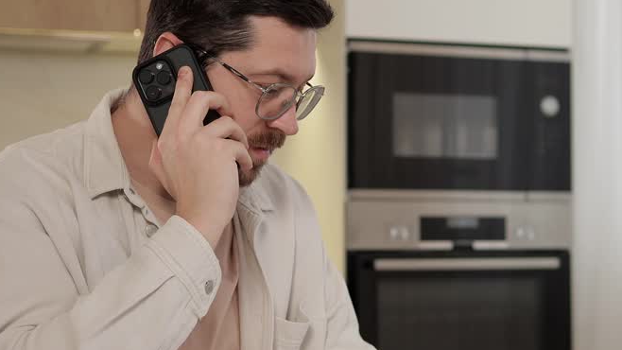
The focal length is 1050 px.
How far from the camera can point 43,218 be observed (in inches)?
52.0

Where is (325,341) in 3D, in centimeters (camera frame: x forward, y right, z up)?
(158, 2, -25)

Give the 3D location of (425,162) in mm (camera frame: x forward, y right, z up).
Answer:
(2987, 327, 36)

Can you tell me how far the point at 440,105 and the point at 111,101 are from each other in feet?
5.16

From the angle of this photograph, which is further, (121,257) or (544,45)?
(544,45)

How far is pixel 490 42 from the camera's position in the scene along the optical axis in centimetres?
304

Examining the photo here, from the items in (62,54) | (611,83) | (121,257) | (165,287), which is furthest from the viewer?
(62,54)

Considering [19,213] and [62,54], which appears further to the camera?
[62,54]

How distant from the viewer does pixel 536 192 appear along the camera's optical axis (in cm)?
306

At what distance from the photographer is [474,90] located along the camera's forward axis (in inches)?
119

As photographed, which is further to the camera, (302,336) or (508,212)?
(508,212)

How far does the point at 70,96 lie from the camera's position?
3.66 m

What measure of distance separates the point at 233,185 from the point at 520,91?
6.43 feet

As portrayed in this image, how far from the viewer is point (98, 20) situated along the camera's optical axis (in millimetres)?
3353

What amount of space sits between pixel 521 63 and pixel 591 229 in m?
0.53

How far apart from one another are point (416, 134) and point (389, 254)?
35 cm

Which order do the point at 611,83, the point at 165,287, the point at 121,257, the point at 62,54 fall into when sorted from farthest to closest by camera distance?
the point at 62,54 → the point at 611,83 → the point at 121,257 → the point at 165,287

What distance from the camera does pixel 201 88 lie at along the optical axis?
141cm

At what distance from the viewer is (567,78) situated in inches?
122

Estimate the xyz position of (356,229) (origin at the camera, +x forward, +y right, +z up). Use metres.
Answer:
(2.91, 0.13, -0.15)

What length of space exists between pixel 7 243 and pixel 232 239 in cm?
41

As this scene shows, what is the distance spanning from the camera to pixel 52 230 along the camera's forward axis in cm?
133

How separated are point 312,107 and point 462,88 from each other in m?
1.53
